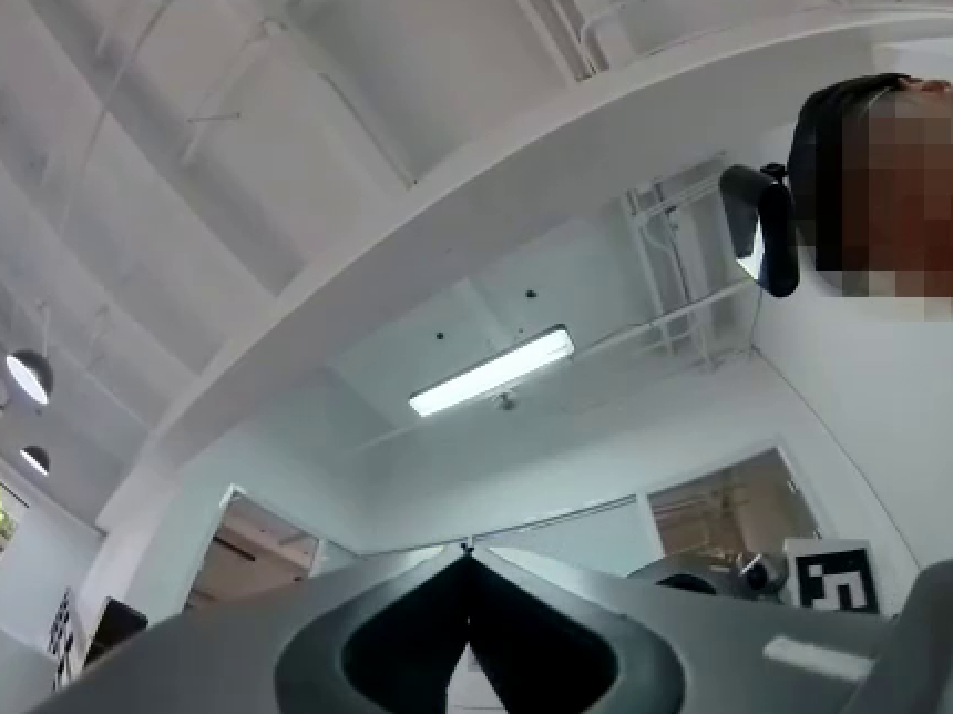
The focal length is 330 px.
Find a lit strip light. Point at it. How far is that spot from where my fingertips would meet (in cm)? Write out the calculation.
Where the fingertips would meet: at (492, 542), depth: about 11.0 cm
Lit strip light: at (490, 373), depth: about 216.9 cm
Ahead = object depth - fingertip depth = 216.9 - 11.0 = 205.9 cm
Right of the fingertips: about 13.0 cm
Down from the fingertips: about -15.5 cm
Total distance = sqrt(ahead^2 + right^2 + down^2) = sqrt(205.9^2 + 13.0^2 + (-15.5)^2) = 206.9 cm
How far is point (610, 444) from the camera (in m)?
2.466
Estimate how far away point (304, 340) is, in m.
1.059
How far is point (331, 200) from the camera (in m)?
2.048
